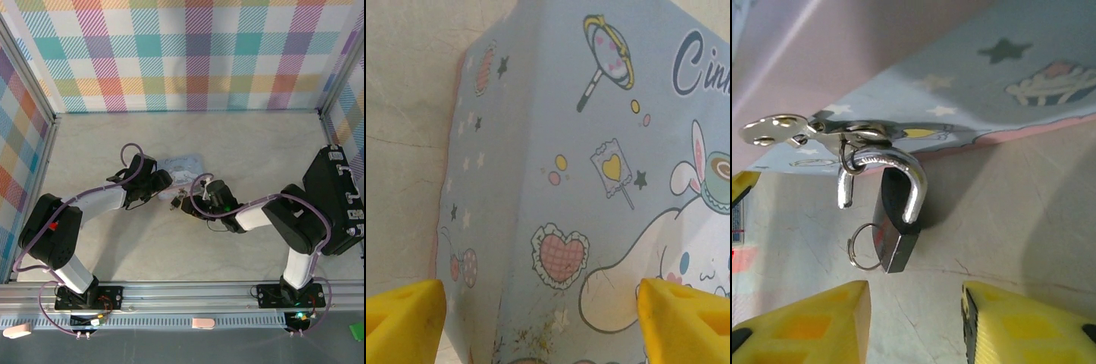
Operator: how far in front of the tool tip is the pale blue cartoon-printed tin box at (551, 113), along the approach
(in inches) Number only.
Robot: 0.3
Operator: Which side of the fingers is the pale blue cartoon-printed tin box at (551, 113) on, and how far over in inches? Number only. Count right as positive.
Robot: 0.1
